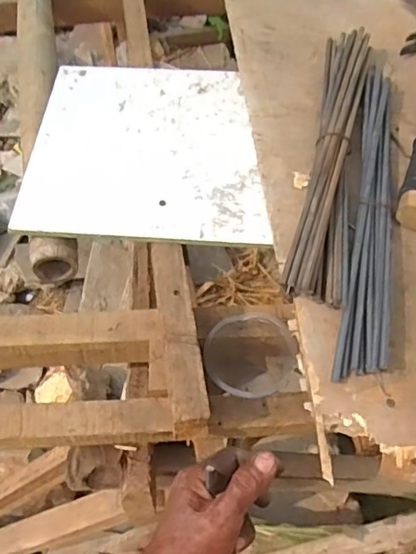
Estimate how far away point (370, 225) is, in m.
0.53
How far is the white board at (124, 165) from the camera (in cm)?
63.4
